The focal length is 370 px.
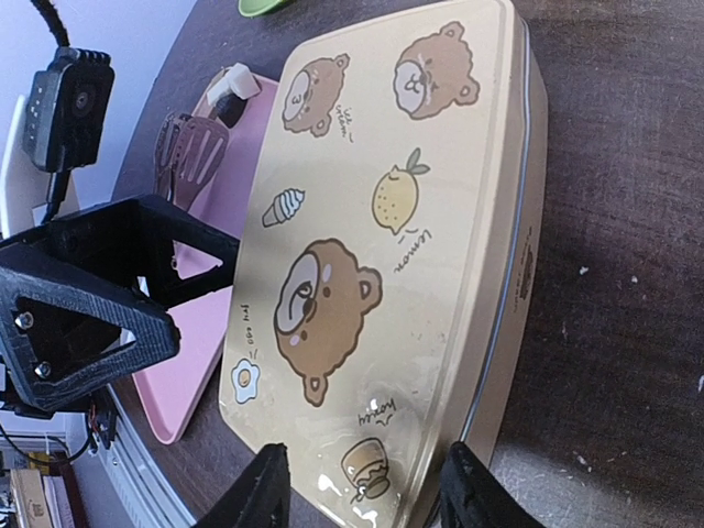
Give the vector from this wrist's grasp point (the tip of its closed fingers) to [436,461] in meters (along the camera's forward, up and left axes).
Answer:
(0.001, -0.002, -0.021)

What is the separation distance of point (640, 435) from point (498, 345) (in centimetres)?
7.3

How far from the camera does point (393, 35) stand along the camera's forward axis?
0.414ft

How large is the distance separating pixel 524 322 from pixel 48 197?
0.222 metres

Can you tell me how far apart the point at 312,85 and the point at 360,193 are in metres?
0.062

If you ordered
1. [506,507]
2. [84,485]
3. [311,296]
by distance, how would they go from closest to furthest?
[506,507]
[311,296]
[84,485]

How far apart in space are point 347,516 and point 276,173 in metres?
0.134

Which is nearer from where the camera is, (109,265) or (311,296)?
(311,296)

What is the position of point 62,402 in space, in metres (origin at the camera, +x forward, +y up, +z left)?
(0.107, -0.055, 0.116)

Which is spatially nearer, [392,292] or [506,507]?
[506,507]

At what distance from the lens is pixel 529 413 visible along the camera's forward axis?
0.425 ft

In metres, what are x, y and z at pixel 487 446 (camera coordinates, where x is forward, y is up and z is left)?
(0.123, -0.069, -0.049)

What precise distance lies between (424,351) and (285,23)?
33.0 centimetres

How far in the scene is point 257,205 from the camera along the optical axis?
0.157 m

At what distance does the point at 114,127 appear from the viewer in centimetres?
53.4

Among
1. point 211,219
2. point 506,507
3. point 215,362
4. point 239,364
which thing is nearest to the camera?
point 506,507

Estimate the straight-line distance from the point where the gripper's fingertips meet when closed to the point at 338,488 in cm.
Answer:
2.4

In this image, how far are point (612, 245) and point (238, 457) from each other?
25.2cm

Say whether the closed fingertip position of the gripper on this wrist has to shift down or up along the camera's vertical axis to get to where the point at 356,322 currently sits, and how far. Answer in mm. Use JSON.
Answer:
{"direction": "up", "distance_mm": 35}

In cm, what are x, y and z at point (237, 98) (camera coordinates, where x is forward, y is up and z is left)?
(28.9, 14.1, 10.4)

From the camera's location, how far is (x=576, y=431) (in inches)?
4.59

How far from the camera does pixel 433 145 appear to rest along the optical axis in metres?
0.110

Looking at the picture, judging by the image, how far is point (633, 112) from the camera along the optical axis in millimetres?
122

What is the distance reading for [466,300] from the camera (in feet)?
0.317

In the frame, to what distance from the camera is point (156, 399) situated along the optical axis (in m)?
0.301

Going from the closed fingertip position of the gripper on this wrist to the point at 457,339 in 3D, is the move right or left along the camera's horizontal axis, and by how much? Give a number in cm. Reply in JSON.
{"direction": "right", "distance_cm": 2.5}

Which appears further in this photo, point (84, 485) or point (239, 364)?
point (84, 485)
